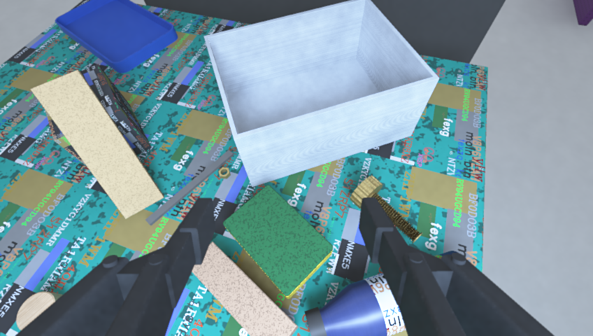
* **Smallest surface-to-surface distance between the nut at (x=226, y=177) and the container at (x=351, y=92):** 2.2 cm
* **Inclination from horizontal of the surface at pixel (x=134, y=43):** 0 degrees
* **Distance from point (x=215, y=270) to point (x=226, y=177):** 12.6 cm
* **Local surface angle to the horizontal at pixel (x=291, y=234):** 0 degrees
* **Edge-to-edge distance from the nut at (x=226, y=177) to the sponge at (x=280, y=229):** 5.6 cm
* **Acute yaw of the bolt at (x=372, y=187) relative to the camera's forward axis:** 37 degrees
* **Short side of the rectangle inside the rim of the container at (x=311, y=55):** 16.3 cm
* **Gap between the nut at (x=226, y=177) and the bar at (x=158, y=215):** 0.7 cm
